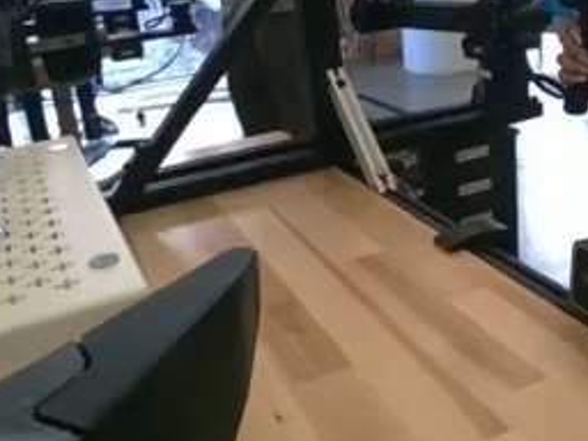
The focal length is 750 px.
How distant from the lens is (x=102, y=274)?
0.858ft

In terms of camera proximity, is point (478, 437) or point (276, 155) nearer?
point (478, 437)

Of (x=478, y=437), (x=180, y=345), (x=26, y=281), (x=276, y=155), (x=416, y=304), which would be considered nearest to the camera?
(x=180, y=345)

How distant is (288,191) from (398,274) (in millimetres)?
262

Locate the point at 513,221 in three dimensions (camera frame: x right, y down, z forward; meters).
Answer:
(0.303, 0.002, 1.001)

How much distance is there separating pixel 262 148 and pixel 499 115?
316 millimetres

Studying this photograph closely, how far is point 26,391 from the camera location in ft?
0.228

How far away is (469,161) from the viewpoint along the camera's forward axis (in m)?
0.954

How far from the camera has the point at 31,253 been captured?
0.950ft

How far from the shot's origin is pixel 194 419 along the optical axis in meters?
0.084

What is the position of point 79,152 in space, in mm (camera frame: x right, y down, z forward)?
(-116, -38, 422)

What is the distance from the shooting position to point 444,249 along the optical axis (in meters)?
0.634

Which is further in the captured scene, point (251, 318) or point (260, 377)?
point (260, 377)

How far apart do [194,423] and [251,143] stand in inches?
34.69

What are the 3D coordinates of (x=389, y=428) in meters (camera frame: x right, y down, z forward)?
(0.055, 0.116, 0.426)

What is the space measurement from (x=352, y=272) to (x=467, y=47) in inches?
19.13

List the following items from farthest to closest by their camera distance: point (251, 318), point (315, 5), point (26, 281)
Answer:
point (315, 5) > point (26, 281) > point (251, 318)

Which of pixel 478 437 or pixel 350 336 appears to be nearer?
pixel 478 437

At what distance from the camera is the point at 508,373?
0.455 m

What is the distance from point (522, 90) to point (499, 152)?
0.295 feet

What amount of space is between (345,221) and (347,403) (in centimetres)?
29.6

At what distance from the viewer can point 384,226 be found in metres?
0.703

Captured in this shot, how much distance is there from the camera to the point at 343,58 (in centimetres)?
85.8
